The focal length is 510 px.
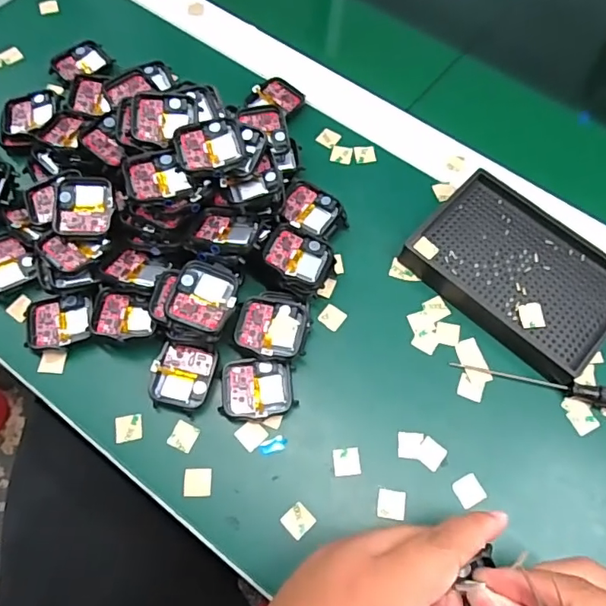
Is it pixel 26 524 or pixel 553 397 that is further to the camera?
pixel 26 524

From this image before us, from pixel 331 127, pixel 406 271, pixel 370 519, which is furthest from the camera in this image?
pixel 331 127

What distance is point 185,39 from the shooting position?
453mm

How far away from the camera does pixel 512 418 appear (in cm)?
32.2

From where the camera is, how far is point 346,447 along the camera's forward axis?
12.43 inches

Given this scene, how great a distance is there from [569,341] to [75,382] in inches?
12.60

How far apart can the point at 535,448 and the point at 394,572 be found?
14.0 centimetres

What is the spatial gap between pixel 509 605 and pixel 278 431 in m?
0.150

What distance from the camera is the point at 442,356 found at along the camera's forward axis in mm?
339

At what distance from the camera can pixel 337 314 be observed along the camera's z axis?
1.149 ft

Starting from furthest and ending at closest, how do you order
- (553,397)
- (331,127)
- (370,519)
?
(331,127), (553,397), (370,519)

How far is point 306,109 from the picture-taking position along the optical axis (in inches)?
16.59

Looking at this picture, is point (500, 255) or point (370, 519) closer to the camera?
point (370, 519)

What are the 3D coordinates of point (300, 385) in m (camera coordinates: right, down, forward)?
(-0.001, 0.053, 0.330)

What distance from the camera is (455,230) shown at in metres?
0.361

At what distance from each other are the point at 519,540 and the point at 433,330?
0.134m

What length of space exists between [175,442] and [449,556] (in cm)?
16.9

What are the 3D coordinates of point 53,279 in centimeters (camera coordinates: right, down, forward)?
(-16.1, -1.5, 33.3)

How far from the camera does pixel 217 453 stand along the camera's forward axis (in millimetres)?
314

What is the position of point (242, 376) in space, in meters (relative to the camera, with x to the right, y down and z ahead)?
(-0.038, 0.046, 0.323)

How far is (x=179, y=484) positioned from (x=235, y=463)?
3.4 cm

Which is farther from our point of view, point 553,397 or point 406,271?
point 406,271

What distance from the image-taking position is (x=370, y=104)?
42.6 cm
